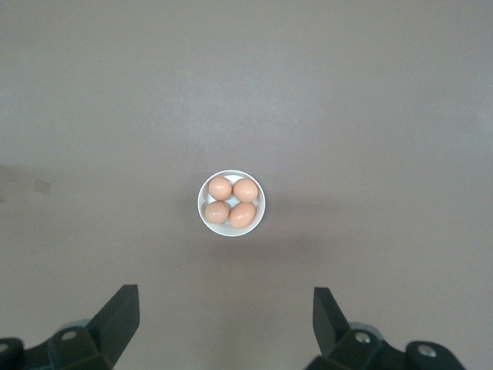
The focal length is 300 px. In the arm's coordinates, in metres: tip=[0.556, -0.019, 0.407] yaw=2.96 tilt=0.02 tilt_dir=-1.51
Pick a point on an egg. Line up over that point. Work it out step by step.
Egg: at (242, 215)
Where the gripper would land: (241, 200)
Error right in the image ≈ 0.001 m
Error up in the image ≈ -0.027 m
Image right, in the arm's axes = (cos(yaw), sin(yaw)) = (cos(2.96), sin(2.96)) = (-0.984, 0.181)
Image up, in the arm's axes = (-sin(yaw), cos(yaw)) = (-0.181, -0.984)
Move = error right × image right + error up × image up = 0.001 × (-0.984, 0.181) + (-0.027) × (-0.181, -0.984) = (0.004, 0.027) m
Target = tip + move = (0.556, -0.019) + (0.004, 0.027) = (0.560, 0.008) m
Length of the move = √(0.004² + 0.027²) = 0.027 m
Lined up already (within 0.02 m)? 0.027 ≥ 0.02, so no
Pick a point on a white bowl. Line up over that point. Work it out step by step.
White bowl: at (223, 229)
Where the gripper would land: (241, 200)
Error right in the image ≈ -0.033 m
Error up in the image ≈ -0.053 m
Image right, in the arm's axes = (cos(yaw), sin(yaw)) = (cos(2.96), sin(2.96)) = (-0.984, 0.181)
Image up, in the arm's axes = (-sin(yaw), cos(yaw)) = (-0.181, -0.984)
Move = error right × image right + error up × image up = -0.033 × (-0.984, 0.181) + (-0.053) × (-0.181, -0.984) = (0.042, 0.046) m
Target = tip + move = (0.556, -0.019) + (0.042, 0.046) = (0.598, 0.027) m
Length of the move = √(0.042² + 0.046²) = 0.062 m
Lined up already (within 0.02 m)? 0.062 ≥ 0.02, so no
